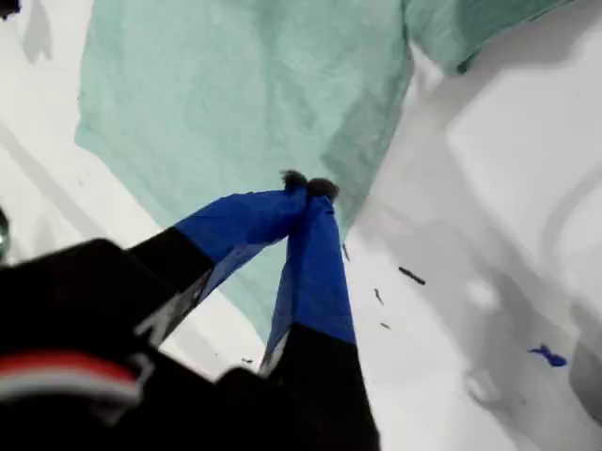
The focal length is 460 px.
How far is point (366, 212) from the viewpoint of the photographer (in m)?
0.23

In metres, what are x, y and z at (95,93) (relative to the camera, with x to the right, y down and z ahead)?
(-0.159, -0.103, 0.362)

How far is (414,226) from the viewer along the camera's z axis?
21.6 cm

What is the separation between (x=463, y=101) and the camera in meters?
0.18

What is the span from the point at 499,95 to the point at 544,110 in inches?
0.64

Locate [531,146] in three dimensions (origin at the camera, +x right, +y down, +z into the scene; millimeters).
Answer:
(87, -30, 174)

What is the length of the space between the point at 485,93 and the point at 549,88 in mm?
21

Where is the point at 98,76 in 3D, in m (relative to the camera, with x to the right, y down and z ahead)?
(-0.151, -0.112, 0.350)

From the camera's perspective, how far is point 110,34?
32.1 cm

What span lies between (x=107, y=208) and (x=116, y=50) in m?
0.15

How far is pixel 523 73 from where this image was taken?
168 mm

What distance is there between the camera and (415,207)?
0.699 ft

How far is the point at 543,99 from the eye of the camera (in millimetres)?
168

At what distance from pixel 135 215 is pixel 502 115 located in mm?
314

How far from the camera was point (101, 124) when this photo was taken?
14.75 inches

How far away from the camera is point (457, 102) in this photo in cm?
18.3
